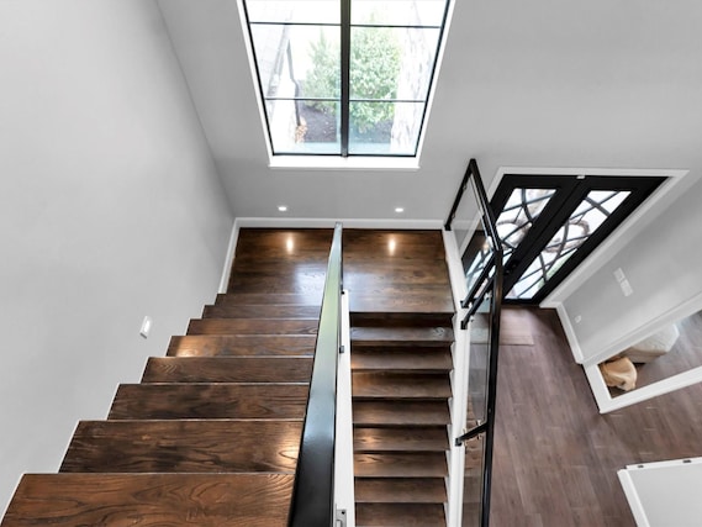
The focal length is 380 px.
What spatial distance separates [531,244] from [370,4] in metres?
2.87

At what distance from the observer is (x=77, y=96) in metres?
1.59

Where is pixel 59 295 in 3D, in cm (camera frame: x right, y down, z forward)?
(-114, 13, 151)

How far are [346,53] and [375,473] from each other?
3.26 meters

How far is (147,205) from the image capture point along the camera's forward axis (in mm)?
2174

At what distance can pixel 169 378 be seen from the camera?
2144mm

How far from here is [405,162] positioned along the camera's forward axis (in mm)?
3463

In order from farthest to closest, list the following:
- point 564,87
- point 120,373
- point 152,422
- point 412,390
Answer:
point 412,390
point 564,87
point 120,373
point 152,422

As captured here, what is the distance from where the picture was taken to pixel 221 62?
2.62 metres

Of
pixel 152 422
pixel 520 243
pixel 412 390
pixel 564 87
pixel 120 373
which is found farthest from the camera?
pixel 520 243

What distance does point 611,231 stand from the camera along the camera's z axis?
13.2 ft

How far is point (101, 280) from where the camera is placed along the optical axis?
5.82 ft

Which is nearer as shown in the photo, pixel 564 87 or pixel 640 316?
pixel 564 87

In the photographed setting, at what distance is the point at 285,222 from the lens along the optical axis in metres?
4.20

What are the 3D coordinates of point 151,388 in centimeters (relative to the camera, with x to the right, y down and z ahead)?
(-101, 63, 194)

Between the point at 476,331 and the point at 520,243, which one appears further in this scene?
the point at 520,243

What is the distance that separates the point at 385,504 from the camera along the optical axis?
10.3ft

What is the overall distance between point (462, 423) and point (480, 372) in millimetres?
665

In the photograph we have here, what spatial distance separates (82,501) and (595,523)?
4001 millimetres

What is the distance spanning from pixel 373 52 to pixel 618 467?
4.37 metres

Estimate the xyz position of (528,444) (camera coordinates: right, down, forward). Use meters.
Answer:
(1.77, 1.81, 3.80)

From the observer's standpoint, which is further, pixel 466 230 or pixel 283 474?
pixel 466 230

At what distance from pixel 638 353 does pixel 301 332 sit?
341 centimetres
